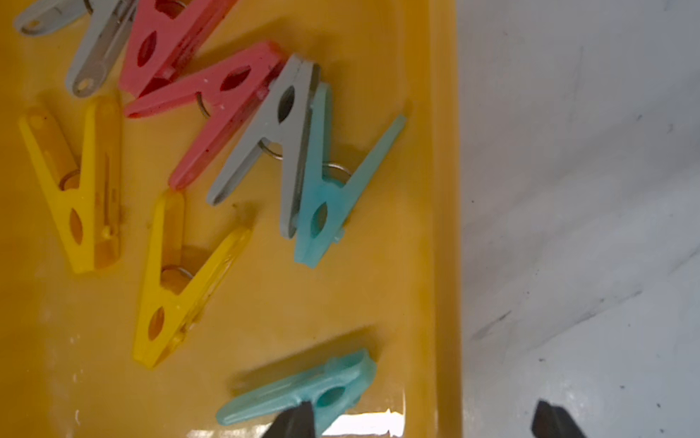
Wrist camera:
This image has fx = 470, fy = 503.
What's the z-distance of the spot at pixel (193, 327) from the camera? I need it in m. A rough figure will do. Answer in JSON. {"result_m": 0.19}
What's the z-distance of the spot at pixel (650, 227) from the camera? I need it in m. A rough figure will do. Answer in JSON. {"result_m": 0.15}
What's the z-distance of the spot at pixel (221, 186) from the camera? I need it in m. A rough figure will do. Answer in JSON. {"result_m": 0.17}
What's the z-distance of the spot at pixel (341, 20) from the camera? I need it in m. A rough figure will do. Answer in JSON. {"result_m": 0.16}
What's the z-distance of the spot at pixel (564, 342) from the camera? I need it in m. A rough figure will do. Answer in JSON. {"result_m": 0.16}
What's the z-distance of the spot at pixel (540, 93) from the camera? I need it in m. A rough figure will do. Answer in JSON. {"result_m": 0.15}
